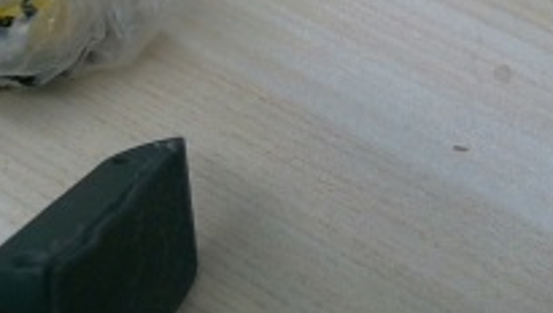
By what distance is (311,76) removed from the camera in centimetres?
11.8

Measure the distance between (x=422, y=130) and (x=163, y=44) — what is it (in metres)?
0.057

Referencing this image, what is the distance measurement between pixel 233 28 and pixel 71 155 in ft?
0.132

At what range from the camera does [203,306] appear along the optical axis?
0.103 m

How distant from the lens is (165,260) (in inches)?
3.23

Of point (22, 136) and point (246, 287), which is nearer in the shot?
point (246, 287)

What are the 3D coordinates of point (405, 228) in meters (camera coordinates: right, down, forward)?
(0.023, 0.013, 0.102)

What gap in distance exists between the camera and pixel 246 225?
10.8cm

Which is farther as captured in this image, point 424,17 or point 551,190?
point 424,17

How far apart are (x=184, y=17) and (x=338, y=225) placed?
0.058 meters

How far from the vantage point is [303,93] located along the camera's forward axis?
11.7cm

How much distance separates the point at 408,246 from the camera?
0.330ft

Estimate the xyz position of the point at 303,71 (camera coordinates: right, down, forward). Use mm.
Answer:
(6, -17, 119)

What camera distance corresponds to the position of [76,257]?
0.063 meters

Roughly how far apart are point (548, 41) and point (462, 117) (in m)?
0.026

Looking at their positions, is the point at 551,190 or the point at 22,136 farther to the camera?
the point at 22,136

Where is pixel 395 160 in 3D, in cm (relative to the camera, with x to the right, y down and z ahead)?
(2.2, 0.1, 10.8)

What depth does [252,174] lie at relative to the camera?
0.112m

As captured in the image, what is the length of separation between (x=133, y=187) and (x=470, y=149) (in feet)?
0.201

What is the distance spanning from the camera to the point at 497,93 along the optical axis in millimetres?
109

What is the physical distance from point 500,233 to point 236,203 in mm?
48
